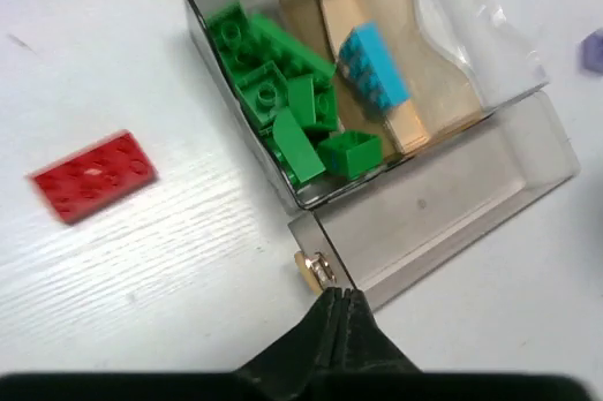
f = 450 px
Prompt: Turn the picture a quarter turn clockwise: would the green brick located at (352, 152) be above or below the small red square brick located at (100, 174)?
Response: Below

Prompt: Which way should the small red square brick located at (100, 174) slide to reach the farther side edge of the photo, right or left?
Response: Right

